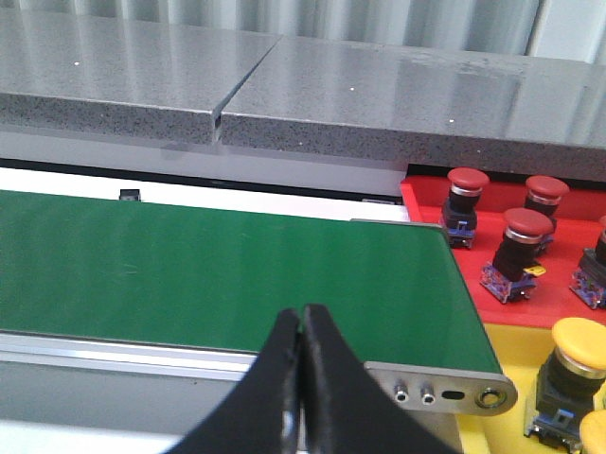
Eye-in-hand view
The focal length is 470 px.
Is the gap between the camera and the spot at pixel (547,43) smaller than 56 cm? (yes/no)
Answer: No.
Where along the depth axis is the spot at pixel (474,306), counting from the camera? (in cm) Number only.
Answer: 29.6
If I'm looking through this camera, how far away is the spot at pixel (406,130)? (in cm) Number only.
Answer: 50.7
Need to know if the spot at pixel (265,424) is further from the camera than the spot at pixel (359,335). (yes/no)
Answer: No.
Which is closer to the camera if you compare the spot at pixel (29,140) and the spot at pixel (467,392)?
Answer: spot at pixel (467,392)
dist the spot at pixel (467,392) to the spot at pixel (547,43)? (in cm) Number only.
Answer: 100.2
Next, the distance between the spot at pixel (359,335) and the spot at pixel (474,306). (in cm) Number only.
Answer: 8.4
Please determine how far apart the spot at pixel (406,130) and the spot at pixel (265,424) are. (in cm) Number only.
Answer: 47.3
